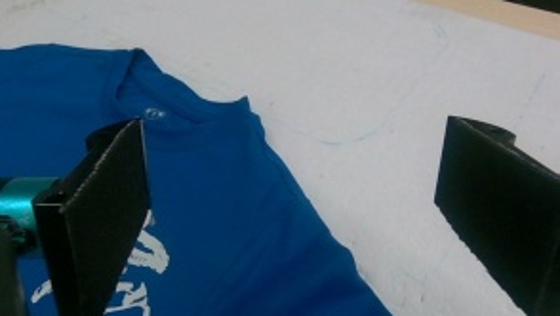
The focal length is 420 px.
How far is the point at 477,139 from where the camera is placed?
9.2cm

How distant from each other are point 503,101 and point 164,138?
0.23 metres

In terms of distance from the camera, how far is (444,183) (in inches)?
4.23

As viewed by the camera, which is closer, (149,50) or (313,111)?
(313,111)

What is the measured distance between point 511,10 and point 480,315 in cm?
29.0

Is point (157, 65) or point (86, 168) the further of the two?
point (157, 65)

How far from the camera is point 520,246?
0.264ft

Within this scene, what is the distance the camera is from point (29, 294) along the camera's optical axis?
0.687ft

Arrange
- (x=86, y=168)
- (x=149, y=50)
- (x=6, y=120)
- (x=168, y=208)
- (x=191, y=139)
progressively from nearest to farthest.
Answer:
(x=86, y=168) < (x=168, y=208) < (x=191, y=139) < (x=6, y=120) < (x=149, y=50)

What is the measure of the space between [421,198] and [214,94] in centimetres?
16.7

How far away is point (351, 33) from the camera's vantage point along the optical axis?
361 mm

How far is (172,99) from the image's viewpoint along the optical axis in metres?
0.30

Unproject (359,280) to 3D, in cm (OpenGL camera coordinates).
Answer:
(3.7, -5.9, -20.3)

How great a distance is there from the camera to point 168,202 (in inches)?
9.65

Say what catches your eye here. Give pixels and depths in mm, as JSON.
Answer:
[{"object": "shirt", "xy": [248, 204], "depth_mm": 239}]

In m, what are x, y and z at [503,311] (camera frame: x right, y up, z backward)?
(0.103, -0.071, -0.201)

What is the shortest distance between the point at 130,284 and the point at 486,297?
0.577 ft

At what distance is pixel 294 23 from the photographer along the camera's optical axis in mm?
377
